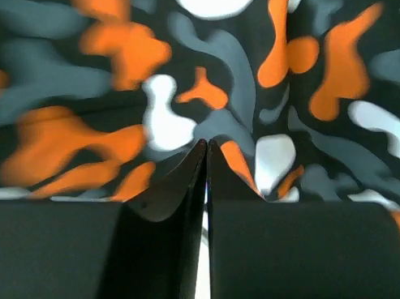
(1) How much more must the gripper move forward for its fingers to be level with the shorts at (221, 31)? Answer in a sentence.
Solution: Along where the gripper points, the separation between its tips and the shorts at (221, 31) is 54 mm.
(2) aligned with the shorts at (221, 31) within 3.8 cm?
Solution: Yep
